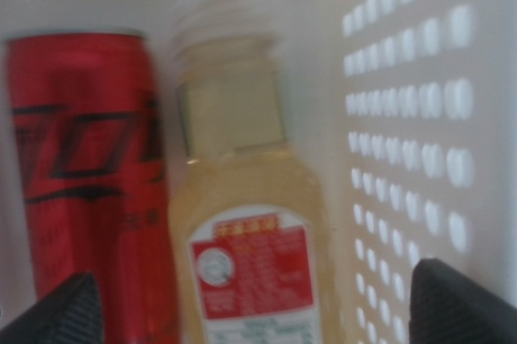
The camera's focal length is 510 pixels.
Robot: what's my move to the red can near 85,187 in my own frame, on all axes (cm)? -> 5.8cm left, then 0.3cm up, then 6.1cm forward
Hey, is the hand aimed at the yellow bottle near 248,253 to within about 4cm? -> Yep
Going 2cm along the direction the fingers point: short of the yellow bottle near 248,253 still? -> Yep
